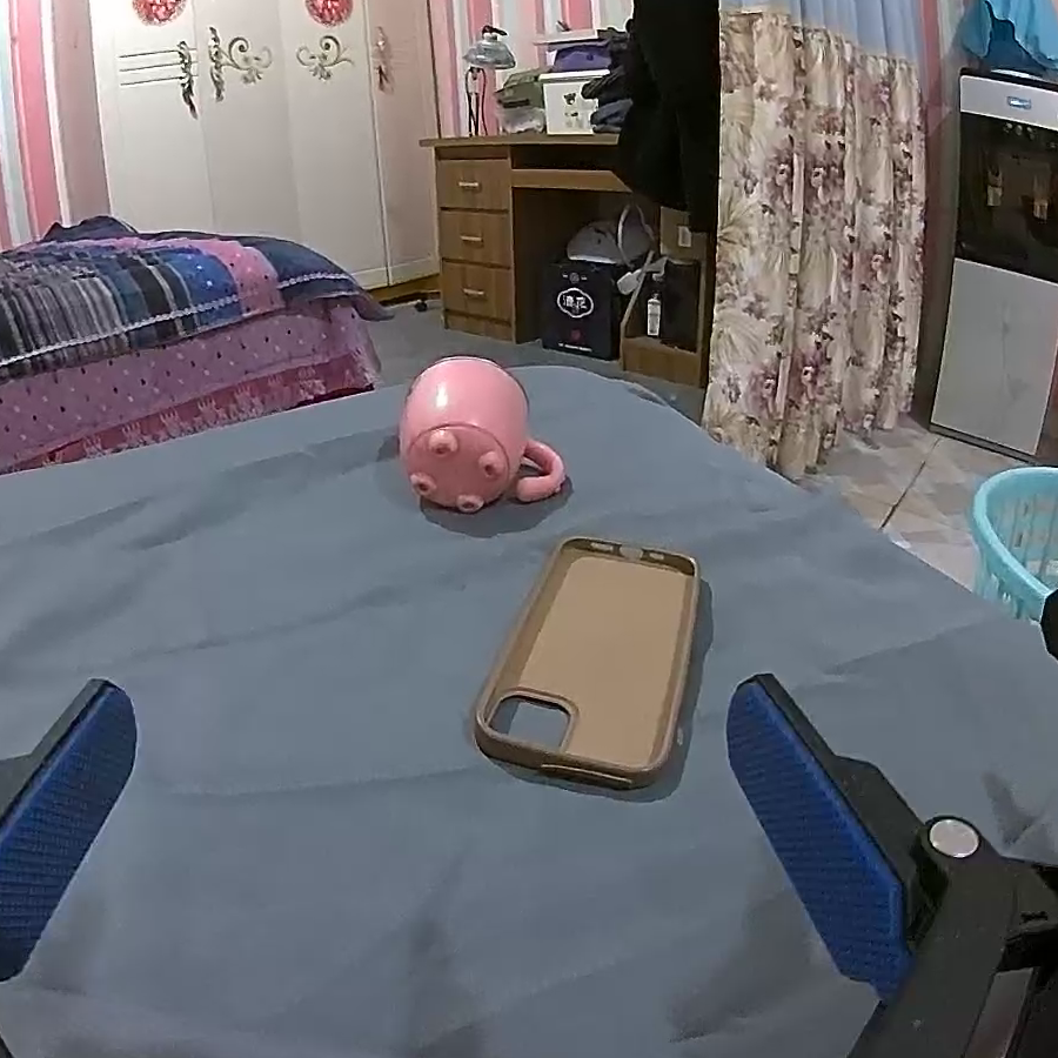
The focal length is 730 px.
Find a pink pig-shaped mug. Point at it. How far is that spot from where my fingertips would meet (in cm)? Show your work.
Where the fingertips would meet: pixel (425, 673), depth ≈ 13.1 cm
Pink pig-shaped mug: pixel (469, 436), depth ≈ 40.2 cm
Forward = object depth - fingertip depth = 40.2 - 13.1 = 27.1 cm
Right of the fingertips ≈ 2.4 cm
Down from the fingertips ≈ -6.1 cm
Total distance = √(forward² + right² + down²) = √(27.1² + 2.4² + (-6.1)²) = 27.9 cm
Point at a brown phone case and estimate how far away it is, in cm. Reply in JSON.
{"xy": [593, 660], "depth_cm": 29.9}
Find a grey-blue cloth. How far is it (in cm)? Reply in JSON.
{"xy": [310, 912], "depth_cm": 20.1}
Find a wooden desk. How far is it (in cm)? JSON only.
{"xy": [522, 230], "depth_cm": 237.6}
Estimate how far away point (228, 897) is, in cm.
20.5
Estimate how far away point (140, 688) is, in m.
0.298
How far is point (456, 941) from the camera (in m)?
0.190
